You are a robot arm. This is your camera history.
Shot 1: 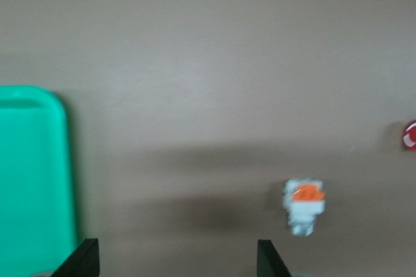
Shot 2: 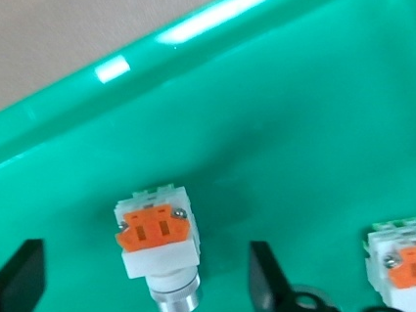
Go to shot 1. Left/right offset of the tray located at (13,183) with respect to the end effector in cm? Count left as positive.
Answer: 21.7
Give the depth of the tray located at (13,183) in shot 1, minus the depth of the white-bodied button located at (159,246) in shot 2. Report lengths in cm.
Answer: 14.8
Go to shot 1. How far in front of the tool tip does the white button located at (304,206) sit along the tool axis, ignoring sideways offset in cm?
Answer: 14.4
